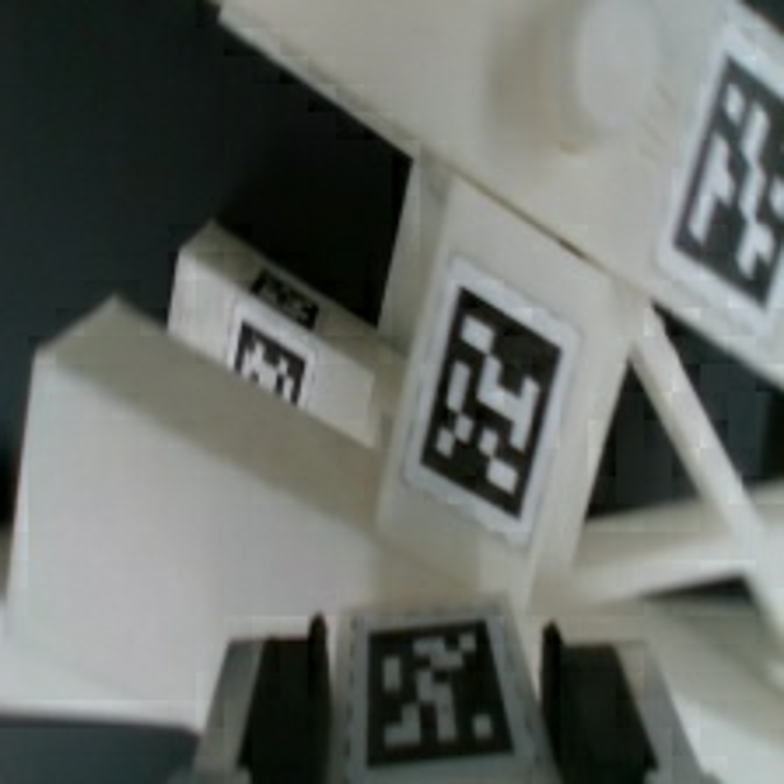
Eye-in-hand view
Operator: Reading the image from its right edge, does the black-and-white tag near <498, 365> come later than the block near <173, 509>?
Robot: No
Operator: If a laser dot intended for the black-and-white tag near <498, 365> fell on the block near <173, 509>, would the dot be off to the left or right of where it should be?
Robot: Left
